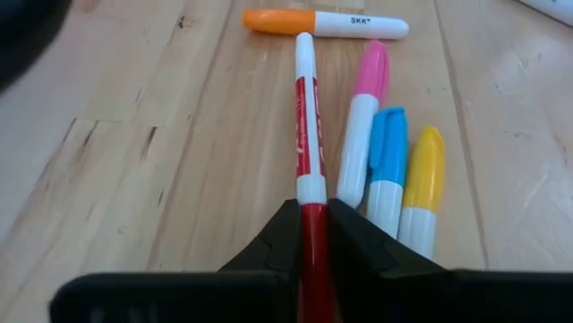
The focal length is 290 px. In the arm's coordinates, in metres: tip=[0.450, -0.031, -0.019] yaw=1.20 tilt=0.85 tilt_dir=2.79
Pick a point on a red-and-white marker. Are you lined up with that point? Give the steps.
Red-and-white marker: pixel (305, 125)
Where the gripper would land if lowered vertically: (314, 214)
Gap right in the image: about -0.003 m
Gap up in the image: about 0.021 m
Image right, in the arm's axes = (cos(yaw), sin(yaw)) = (cos(1.20), sin(1.20)) = (0.362, 0.932)
Image up, in the arm's axes = (-sin(yaw), cos(yaw)) = (-0.932, 0.362)
Move = gap right * image right + gap up * image up = -0.003 * (0.362, 0.932) + 0.021 * (-0.932, 0.362) = (-0.021, 0.005) m
Goal = tip + move = (0.450, -0.031) + (-0.021, 0.005) = (0.429, -0.026) m
Distance to move = sqrt((-0.021)^2 + 0.005^2) = 0.022 m
Lined up (within 0.02 m)? 0.022 >= 0.02, so no
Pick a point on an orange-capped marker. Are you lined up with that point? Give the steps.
Orange-capped marker: pixel (323, 21)
Where the gripper would land if lowered vertically: (314, 214)
Gap right in the image: about 0.006 m
Gap up in the image: about 0.075 m
Image right, in the arm's axes = (cos(yaw), sin(yaw)) = (cos(1.20), sin(1.20)) = (0.362, 0.932)
Image up, in the arm's axes = (-sin(yaw), cos(yaw)) = (-0.932, 0.362)
Move = gap right * image right + gap up * image up = 0.006 * (0.362, 0.932) + 0.075 * (-0.932, 0.362) = (-0.068, 0.033) m
Goal = tip + move = (0.450, -0.031) + (-0.068, 0.033) = (0.382, 0.002) m
Distance to move = sqrt((-0.068)^2 + 0.033^2) = 0.076 m
Lined up (within 0.02 m)? 0.076 >= 0.02, so no
